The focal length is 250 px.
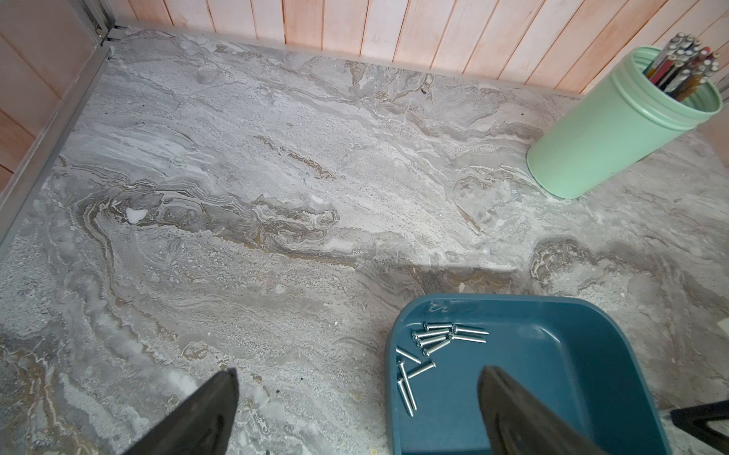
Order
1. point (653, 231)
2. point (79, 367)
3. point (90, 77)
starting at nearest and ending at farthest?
1. point (79, 367)
2. point (90, 77)
3. point (653, 231)

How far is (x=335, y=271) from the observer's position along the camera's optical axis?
29.2cm

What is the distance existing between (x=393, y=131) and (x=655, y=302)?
0.421 metres

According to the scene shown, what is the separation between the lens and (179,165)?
0.312 m

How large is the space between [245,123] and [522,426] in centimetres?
39.3

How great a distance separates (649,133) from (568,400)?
11.47 inches

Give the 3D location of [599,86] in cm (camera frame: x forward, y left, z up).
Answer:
(30.5, -28.8, 16.3)

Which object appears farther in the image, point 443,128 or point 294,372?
point 443,128

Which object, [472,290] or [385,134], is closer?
[472,290]

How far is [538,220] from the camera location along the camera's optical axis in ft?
1.201

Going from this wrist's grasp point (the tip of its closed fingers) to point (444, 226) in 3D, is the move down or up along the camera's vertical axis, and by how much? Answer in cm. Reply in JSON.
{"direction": "up", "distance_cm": 5.7}

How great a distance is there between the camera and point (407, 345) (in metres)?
0.271

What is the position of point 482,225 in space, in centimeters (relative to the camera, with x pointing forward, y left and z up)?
(34.7, -16.9, 0.8)

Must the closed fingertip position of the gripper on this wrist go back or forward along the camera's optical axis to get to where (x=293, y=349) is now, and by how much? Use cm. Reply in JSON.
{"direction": "forward", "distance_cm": 16.0}

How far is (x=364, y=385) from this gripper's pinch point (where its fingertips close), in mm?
182

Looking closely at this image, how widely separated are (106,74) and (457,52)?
54.7cm

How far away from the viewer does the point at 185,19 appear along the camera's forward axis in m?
0.416

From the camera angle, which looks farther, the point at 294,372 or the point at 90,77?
the point at 90,77

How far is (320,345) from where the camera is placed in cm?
26.0

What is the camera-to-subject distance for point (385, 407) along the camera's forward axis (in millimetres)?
247

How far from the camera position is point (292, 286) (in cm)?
27.8

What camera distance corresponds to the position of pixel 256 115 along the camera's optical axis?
359 millimetres

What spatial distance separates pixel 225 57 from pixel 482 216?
44.1 cm

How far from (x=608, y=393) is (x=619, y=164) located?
0.845 feet

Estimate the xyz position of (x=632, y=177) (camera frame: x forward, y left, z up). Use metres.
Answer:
(0.435, -0.467, 0.088)

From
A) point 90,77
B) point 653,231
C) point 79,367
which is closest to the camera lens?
point 79,367

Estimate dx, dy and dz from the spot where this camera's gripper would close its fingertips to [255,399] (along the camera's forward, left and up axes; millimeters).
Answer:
(139, 94, -93)
